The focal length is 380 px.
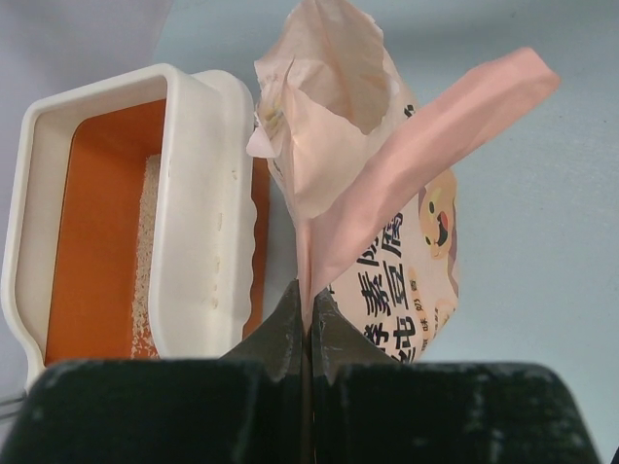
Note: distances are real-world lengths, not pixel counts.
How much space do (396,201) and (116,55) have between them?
61.5 centimetres

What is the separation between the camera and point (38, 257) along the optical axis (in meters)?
0.432

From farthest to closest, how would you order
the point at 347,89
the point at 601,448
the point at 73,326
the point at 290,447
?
1. the point at 73,326
2. the point at 601,448
3. the point at 347,89
4. the point at 290,447

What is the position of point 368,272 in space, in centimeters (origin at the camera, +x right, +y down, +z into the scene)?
(3.0, 2.1, 19.2)

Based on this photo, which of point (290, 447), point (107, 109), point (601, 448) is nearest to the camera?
point (290, 447)

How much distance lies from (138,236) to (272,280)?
0.226m

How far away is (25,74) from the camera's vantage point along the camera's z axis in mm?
491

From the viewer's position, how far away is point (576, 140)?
1.077 ft

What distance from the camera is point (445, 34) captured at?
392 millimetres

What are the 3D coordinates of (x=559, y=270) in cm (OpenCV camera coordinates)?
(21.5, 3.3, 32.1)

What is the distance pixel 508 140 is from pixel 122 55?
0.554 meters

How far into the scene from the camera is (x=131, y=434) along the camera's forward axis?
0.031 meters

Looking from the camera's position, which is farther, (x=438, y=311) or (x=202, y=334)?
(x=202, y=334)

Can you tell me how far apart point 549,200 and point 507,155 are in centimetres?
5.6

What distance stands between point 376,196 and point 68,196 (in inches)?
18.98

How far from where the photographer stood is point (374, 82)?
7.95 inches

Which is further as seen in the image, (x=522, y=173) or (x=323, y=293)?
(x=522, y=173)

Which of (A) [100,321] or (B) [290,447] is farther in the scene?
(A) [100,321]

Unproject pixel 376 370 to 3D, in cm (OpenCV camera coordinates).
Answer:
(0.6, 1.2, 3.4)

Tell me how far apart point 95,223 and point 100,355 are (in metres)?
0.173

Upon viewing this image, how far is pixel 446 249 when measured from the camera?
0.892 ft

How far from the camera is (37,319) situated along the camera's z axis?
43.1 cm

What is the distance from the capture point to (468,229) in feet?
1.177
